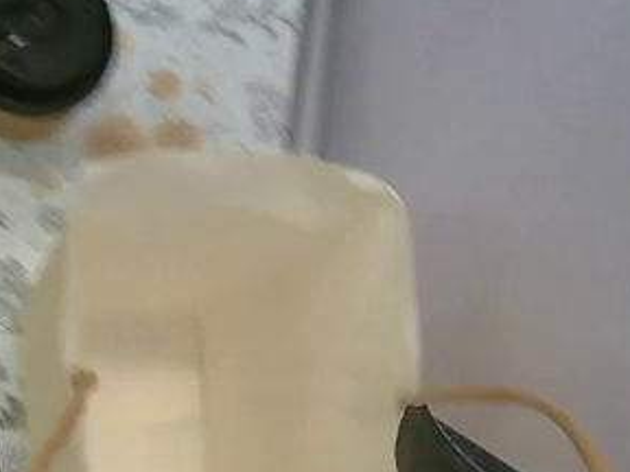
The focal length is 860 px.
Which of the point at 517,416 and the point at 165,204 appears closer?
the point at 165,204

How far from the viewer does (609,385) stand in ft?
1.129

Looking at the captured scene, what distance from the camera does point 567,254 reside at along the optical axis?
0.382 m

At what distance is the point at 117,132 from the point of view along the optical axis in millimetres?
548

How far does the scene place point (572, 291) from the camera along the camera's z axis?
373 millimetres

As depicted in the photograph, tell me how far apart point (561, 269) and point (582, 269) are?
0.044ft

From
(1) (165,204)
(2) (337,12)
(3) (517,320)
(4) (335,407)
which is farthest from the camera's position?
(2) (337,12)

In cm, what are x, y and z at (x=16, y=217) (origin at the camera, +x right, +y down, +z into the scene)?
(-18.2, -1.2, 51.0)

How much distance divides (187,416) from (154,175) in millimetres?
269

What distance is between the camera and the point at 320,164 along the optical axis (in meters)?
0.307

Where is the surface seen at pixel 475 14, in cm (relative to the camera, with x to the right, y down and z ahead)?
(8.5, -11.9, 49.4)

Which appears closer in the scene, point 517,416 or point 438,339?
point 517,416

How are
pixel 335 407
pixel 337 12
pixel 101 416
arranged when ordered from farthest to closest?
pixel 337 12 > pixel 101 416 > pixel 335 407

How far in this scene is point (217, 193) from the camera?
31.2 centimetres

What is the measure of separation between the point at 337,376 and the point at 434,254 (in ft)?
0.442

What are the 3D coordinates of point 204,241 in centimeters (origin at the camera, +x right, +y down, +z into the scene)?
(-4.8, 0.3, 36.9)

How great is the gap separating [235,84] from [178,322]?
16.9cm

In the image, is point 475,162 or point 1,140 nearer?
point 475,162

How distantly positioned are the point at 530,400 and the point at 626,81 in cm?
13.8

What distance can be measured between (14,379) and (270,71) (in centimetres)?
27.0

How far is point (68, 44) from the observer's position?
1.446ft

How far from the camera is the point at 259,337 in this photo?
1.475ft

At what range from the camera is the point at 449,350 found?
44.2 cm
